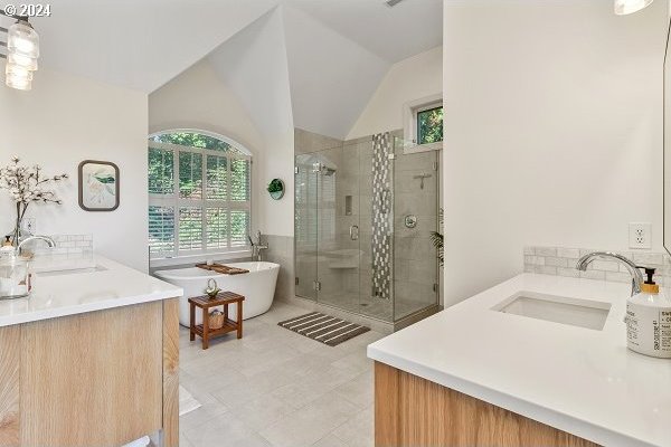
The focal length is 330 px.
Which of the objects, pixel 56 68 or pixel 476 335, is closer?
pixel 476 335

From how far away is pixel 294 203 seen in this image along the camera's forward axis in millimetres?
4594

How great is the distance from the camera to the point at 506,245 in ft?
6.22

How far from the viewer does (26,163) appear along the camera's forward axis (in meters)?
2.80

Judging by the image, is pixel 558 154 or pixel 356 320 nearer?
pixel 558 154

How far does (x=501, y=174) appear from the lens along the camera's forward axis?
1917 millimetres

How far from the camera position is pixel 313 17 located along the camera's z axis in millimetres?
3557

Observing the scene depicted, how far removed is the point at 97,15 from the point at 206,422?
10.5ft

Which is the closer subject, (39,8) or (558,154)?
(558,154)

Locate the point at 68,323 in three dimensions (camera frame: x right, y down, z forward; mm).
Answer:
(-1041, 391, 1303)

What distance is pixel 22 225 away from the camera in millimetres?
2781

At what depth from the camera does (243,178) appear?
4.95m

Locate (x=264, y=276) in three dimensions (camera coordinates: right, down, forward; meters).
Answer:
(-0.86, 0.64, 4.05)

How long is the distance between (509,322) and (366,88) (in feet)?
14.0

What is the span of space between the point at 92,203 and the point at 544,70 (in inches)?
146

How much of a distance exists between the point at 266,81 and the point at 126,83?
5.15ft

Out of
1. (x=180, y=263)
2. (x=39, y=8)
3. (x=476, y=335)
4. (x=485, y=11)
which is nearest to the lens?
(x=476, y=335)

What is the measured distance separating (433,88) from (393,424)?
13.4ft

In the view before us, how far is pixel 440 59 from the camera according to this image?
406cm

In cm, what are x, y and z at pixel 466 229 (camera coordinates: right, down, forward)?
(80, 4, 203)

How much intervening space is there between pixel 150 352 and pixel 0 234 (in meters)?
2.26

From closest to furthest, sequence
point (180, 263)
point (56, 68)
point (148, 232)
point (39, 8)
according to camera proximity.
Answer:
point (39, 8)
point (56, 68)
point (148, 232)
point (180, 263)

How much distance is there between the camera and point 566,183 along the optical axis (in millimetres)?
1712
